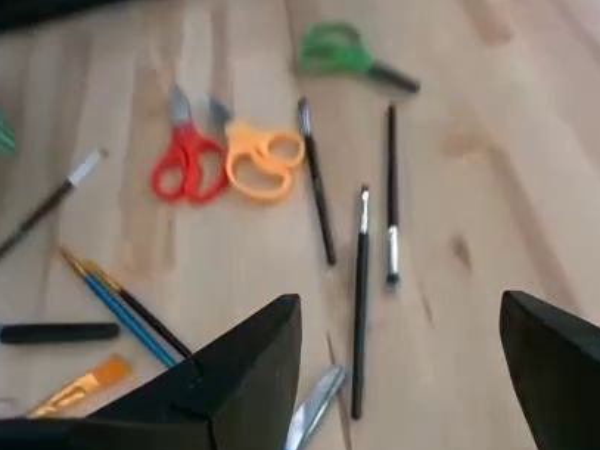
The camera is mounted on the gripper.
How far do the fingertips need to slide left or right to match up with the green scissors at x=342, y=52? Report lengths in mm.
From here, 30mm left.

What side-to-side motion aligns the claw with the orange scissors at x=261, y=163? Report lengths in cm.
It's 8.3cm left.

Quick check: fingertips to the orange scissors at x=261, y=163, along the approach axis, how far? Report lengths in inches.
Still 9.3in.

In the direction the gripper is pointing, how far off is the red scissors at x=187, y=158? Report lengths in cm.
I'd say 24.6cm.

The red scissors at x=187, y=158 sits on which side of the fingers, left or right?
left

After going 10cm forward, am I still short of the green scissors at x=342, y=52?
Yep

